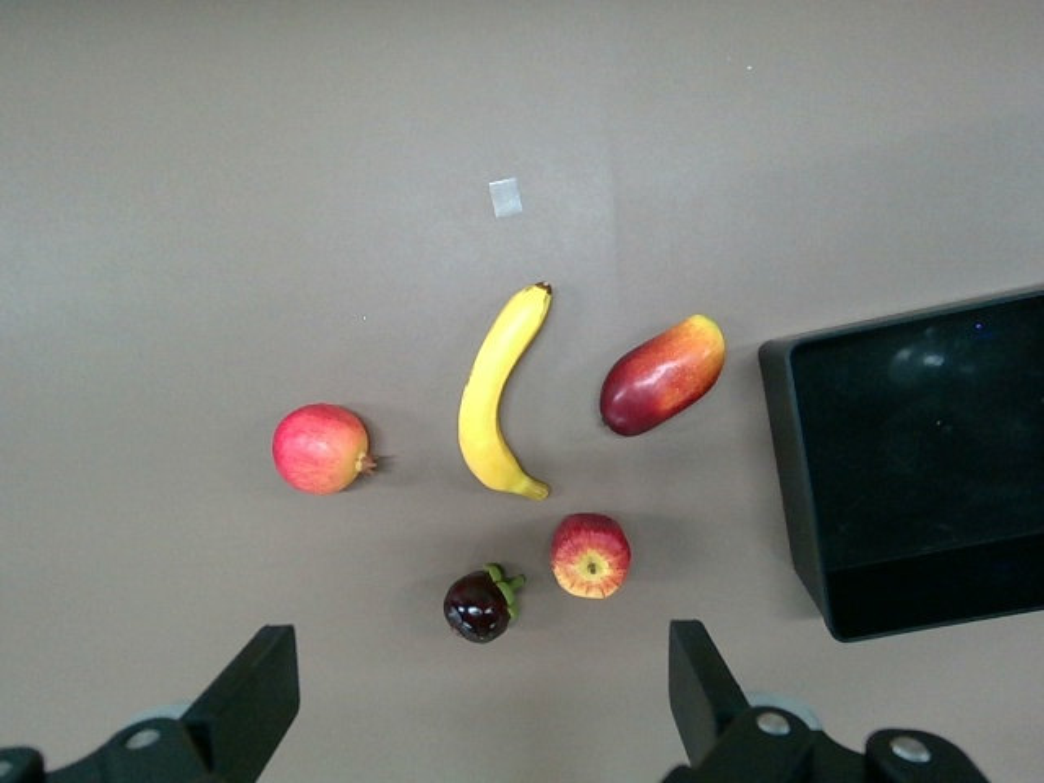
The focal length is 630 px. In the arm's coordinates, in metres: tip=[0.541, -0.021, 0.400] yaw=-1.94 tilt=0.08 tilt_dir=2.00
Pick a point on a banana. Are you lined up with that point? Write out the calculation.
Banana: at (482, 397)
Spot straight below the gripper: (539, 403)
Error right in the image ≈ -0.048 m
Error up in the image ≈ 0.011 m
Image right, in the arm's axes = (cos(yaw), sin(yaw)) = (cos(-1.94), sin(-1.94)) = (-0.361, -0.933)
Image up, in the arm's axes = (-sin(yaw), cos(yaw)) = (0.933, -0.361)
Move = error right * image right + error up * image up = -0.048 * (-0.361, -0.933) + 0.011 * (0.933, -0.361) = (0.028, 0.041) m
Target = tip + move = (0.541, -0.021) + (0.028, 0.041) = (0.569, 0.020) m
Length of the move = sqrt(0.028^2 + 0.041^2) = 0.050 m
Lined up (within 0.02 m)? 0.050 >= 0.02, so no
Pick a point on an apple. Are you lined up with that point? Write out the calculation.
Apple: at (588, 557)
Spot straight below the gripper: (539, 403)
Error right in the image ≈ 0.039 m
Error up in the image ≈ -0.118 m
Image right, in the arm's axes = (cos(yaw), sin(yaw)) = (cos(-1.94), sin(-1.94)) = (-0.361, -0.933)
Image up, in the arm's axes = (-sin(yaw), cos(yaw)) = (0.933, -0.361)
Move = error right * image right + error up * image up = 0.039 * (-0.361, -0.933) + (-0.118) * (0.933, -0.361) = (-0.124, 0.006) m
Target = tip + move = (0.541, -0.021) + (-0.124, 0.006) = (0.417, -0.015) m
Length of the move = sqrt((-0.124)^2 + 0.006^2) = 0.124 m
Lined up (within 0.02 m)? 0.124 >= 0.02, so no
